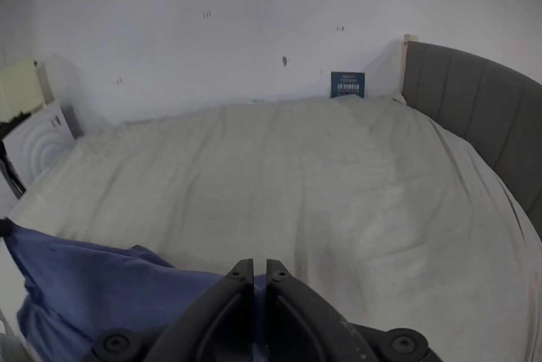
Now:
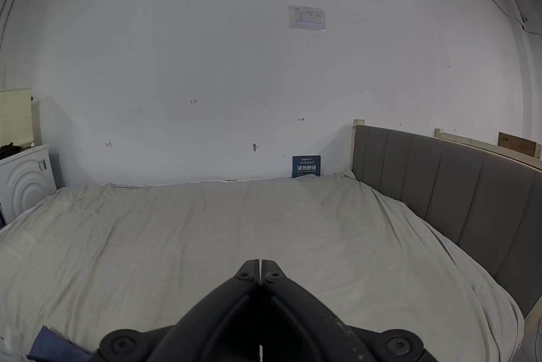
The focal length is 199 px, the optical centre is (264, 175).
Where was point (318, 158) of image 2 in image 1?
[362, 76]
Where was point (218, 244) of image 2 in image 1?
[234, 178]
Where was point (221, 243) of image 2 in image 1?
[238, 178]
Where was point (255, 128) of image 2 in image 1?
[284, 40]
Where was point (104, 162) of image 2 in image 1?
[118, 101]
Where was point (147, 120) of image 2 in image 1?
[156, 46]
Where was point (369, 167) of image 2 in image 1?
[425, 93]
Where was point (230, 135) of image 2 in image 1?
[255, 49]
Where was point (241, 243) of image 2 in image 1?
[265, 178]
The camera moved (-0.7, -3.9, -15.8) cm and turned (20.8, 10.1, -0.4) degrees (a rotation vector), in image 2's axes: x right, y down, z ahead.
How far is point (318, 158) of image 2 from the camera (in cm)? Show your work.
Same point in image 1: (362, 76)
Lens distortion: too large to triangulate
Depth ≈ 120.3 cm
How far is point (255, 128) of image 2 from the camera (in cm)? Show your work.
Same point in image 1: (284, 40)
Lens distortion: too large to triangulate
Depth ≈ 112.7 cm
